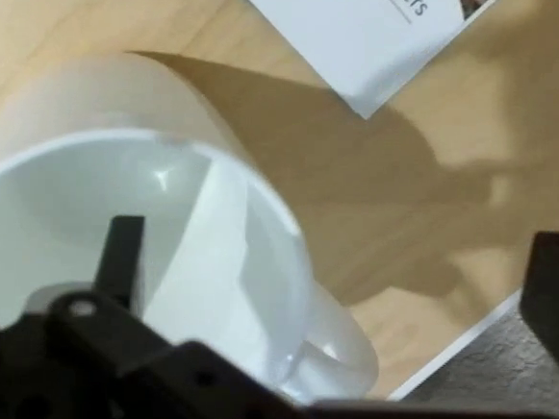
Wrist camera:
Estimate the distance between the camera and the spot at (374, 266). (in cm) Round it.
30
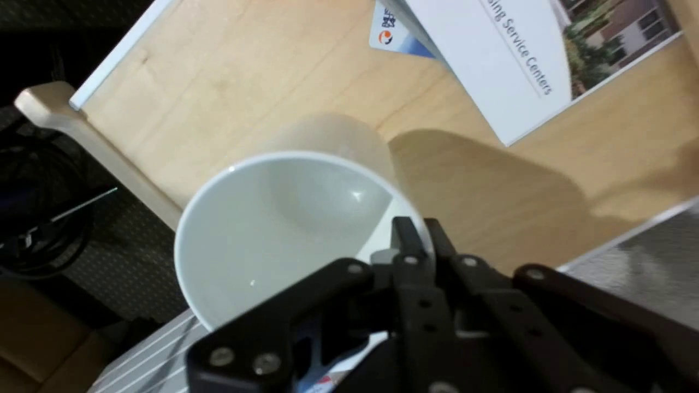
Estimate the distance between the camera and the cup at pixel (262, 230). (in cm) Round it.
20
